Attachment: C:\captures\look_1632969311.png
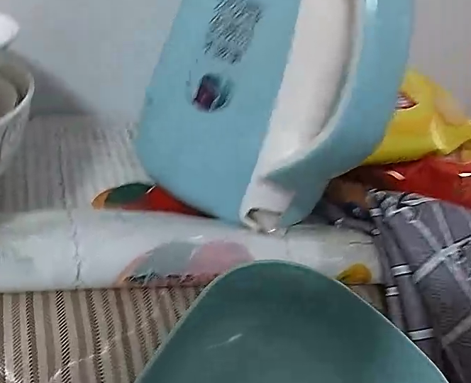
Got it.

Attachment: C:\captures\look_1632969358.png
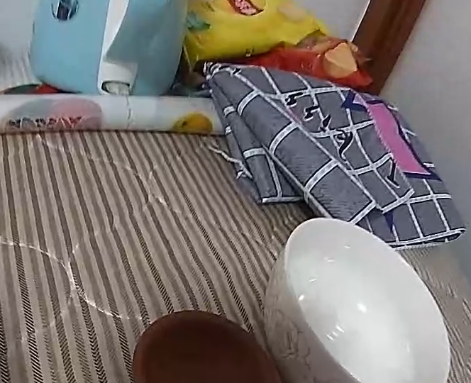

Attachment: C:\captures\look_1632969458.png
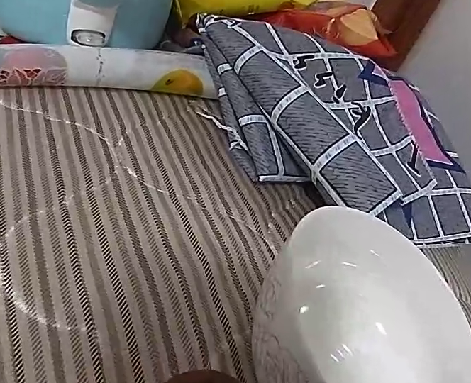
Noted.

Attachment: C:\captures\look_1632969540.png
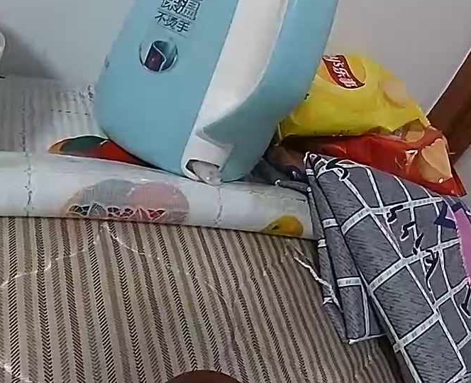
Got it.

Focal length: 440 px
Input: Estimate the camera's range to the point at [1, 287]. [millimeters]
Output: From the lens, the point at [1, 287] is about 197 millimetres away.
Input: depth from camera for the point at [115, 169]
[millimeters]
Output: The point at [115, 169] is at a depth of 272 millimetres.
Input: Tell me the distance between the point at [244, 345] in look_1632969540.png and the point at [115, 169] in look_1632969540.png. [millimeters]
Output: Straight-line distance, the point at [244, 345] in look_1632969540.png to the point at [115, 169] in look_1632969540.png: 135 millimetres.
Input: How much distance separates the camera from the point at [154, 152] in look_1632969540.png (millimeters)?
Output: Looking through the camera, the point at [154, 152] in look_1632969540.png is about 311 millimetres away.
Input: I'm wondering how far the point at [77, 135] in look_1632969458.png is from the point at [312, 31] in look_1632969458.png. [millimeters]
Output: From the point at [312, 31] in look_1632969458.png to the point at [77, 135] in look_1632969458.png it is 262 millimetres.
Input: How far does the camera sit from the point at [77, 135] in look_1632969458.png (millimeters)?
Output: Relative to the camera, the point at [77, 135] in look_1632969458.png sits at a depth of 249 millimetres.
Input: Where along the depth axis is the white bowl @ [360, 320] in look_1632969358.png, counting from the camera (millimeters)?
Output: The camera sees the white bowl @ [360, 320] in look_1632969358.png at a depth of 268 millimetres.
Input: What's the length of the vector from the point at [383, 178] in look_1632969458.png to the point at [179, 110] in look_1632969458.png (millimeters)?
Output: The real-world distance between the point at [383, 178] in look_1632969458.png and the point at [179, 110] in look_1632969458.png is approximately 149 millimetres.
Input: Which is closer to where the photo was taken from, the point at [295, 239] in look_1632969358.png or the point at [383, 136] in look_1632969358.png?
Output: Looking at the point at [295, 239] in look_1632969358.png and the point at [383, 136] in look_1632969358.png, what sits nearer the lens is the point at [295, 239] in look_1632969358.png.
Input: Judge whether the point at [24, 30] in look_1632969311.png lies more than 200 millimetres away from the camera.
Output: yep
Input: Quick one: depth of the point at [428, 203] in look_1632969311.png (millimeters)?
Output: The estimated depth of the point at [428, 203] in look_1632969311.png from the camera is 302 millimetres.
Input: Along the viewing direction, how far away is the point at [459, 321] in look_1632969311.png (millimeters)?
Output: The z-distance from the camera to the point at [459, 321] in look_1632969311.png is 244 millimetres.
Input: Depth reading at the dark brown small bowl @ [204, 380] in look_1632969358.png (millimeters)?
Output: The estimated depth of the dark brown small bowl @ [204, 380] in look_1632969358.png from the camera is 198 millimetres.
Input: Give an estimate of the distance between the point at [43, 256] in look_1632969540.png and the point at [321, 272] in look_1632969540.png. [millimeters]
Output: The real-world distance between the point at [43, 256] in look_1632969540.png and the point at [321, 272] in look_1632969540.png is approximately 200 millimetres.
